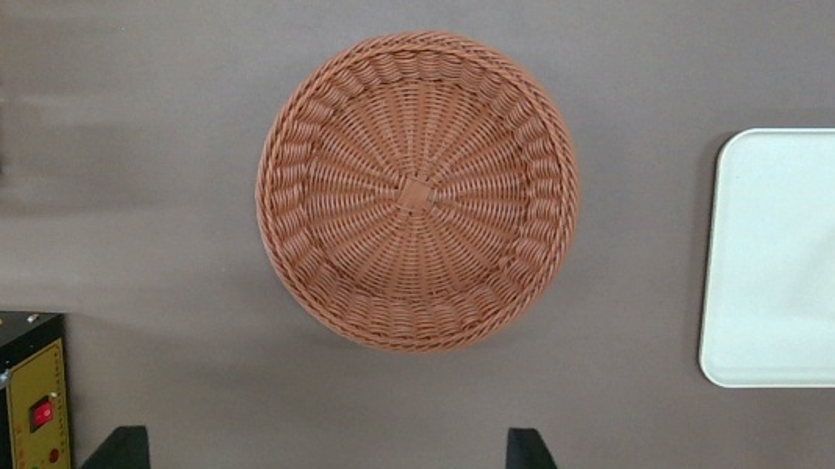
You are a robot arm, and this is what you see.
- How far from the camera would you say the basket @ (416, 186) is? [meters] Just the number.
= 0.597
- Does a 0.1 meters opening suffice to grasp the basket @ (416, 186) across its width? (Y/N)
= N
